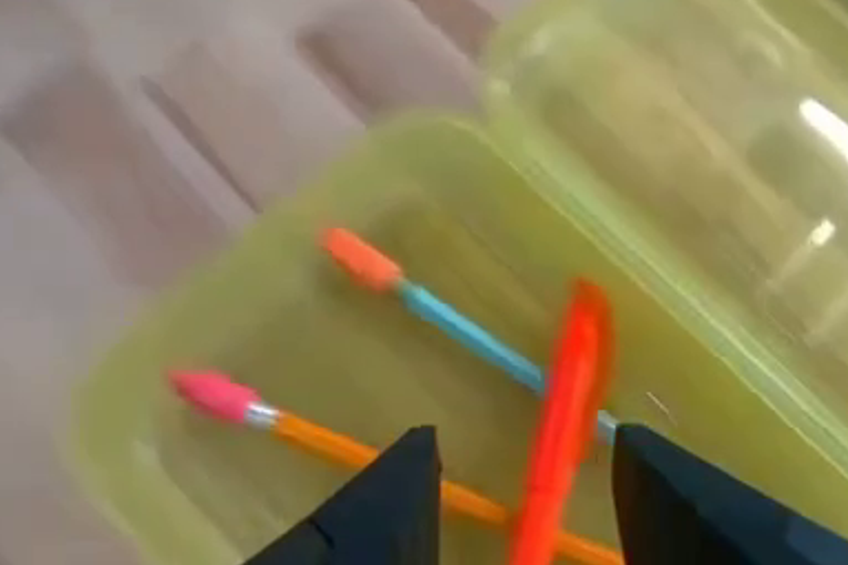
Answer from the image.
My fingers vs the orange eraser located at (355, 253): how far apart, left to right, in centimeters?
The side-to-side move that centers the gripper on the orange eraser located at (355, 253) is 4.7 cm to the left.
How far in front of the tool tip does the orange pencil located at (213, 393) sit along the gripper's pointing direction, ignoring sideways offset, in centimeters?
In the pointing direction, the distance still to close between the jaws and the orange pencil located at (213, 393) is 8.7 cm.
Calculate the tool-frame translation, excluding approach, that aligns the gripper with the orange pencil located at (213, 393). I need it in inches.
To line the gripper up with the orange pencil located at (213, 393) in its own frame, it should move 3.3 in to the left and 1.2 in down.
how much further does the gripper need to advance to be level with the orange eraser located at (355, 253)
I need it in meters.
For the fingertips to be even with the orange eraser located at (355, 253), the arm must advance 0.120 m.
